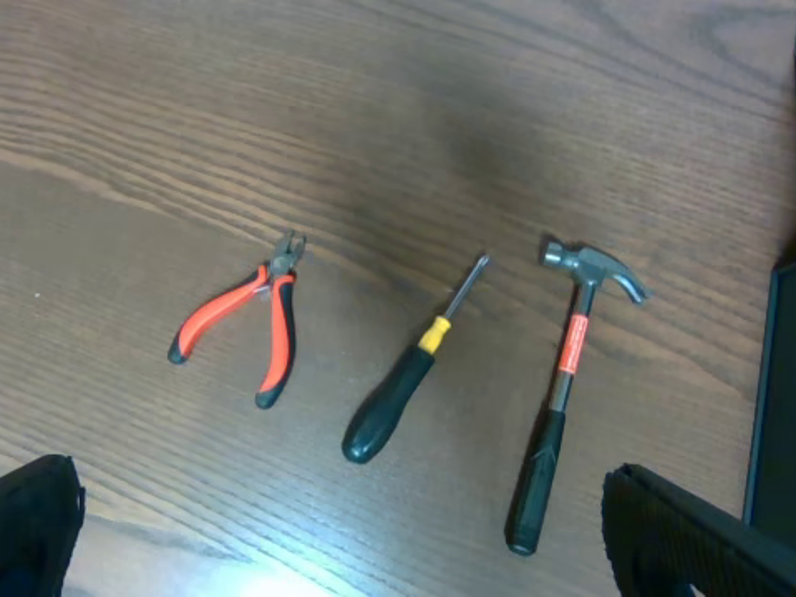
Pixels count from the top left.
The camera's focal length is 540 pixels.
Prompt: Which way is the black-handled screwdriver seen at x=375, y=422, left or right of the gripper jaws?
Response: right

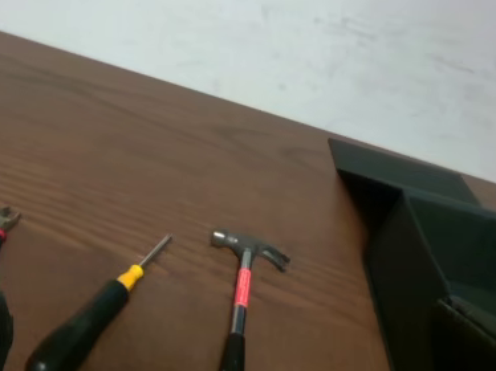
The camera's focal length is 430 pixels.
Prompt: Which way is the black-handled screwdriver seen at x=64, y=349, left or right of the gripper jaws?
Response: left

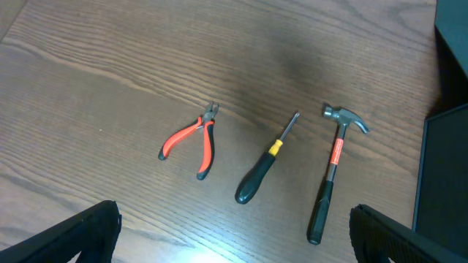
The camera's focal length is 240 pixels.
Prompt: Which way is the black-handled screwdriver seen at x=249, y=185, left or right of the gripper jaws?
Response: right

